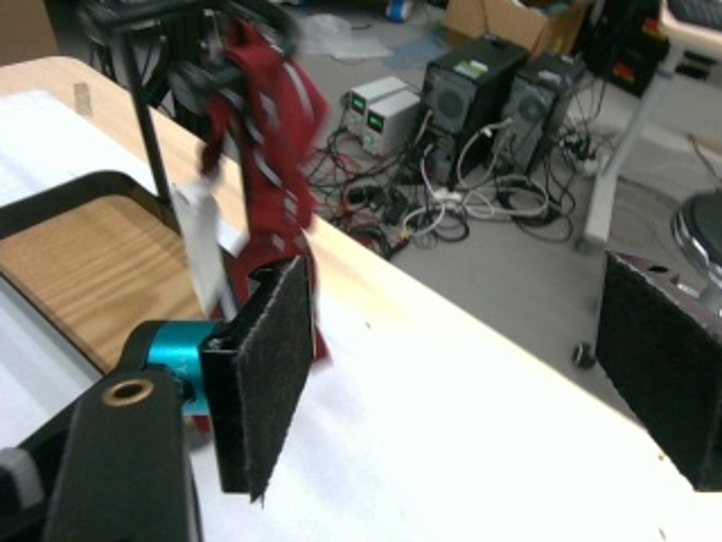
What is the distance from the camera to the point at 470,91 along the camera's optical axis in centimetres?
135.8

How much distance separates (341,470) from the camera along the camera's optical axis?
0.832 ft

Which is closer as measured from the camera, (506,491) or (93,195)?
(506,491)

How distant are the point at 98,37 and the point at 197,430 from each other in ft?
0.584

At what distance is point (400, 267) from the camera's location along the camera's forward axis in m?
1.312

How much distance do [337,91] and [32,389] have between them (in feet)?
6.085

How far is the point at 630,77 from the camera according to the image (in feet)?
7.725

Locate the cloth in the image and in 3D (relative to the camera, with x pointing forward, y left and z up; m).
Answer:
(269, 159), at (0.177, 0.032, 0.040)

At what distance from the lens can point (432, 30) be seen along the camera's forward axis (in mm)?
2659

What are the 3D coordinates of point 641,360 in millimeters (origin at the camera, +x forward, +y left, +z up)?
(84, -51, -16)

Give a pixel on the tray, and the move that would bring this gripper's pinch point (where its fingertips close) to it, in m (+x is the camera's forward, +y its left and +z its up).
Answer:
(25, 215), offset (0.218, 0.230, 0.042)

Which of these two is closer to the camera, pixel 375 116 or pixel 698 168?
pixel 375 116

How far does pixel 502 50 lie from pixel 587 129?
69.9 cm

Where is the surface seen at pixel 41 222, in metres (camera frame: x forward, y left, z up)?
(0.339, 0.208, 0.032)

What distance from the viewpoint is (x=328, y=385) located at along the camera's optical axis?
28.8 cm

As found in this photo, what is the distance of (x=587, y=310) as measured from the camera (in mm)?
1282

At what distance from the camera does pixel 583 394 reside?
32.4 centimetres

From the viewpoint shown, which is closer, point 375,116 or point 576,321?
point 576,321

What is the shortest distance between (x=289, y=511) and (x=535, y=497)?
12.7 cm
